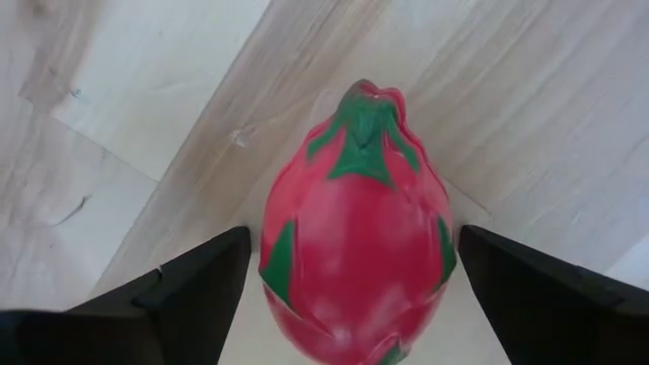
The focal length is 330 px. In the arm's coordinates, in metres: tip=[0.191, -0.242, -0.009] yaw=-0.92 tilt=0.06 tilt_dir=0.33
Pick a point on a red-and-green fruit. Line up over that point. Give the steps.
Red-and-green fruit: pixel (355, 223)
Where the gripper would land: (357, 242)
Offset right in the picture ≈ -0.005 m
Offset up in the picture ≈ 0.025 m
Picture right, in the arm's axes = (cos(yaw), sin(yaw)) = (cos(-0.92), sin(-0.92)) = (0.606, -0.796)
Picture up, in the arm's axes = (-sin(yaw), cos(yaw)) = (0.796, 0.606)
Move = offset right × picture right + offset up × picture up = -0.005 × (0.606, -0.796) + 0.025 × (0.796, 0.606) = (0.017, 0.019) m
Target = tip + move = (0.191, -0.242) + (0.017, 0.019) = (0.208, -0.223) m
Length of the move = √(0.017² + 0.019²) = 0.025 m
Lined up already (within 0.02 m)? 0.025 ≥ 0.02, so no
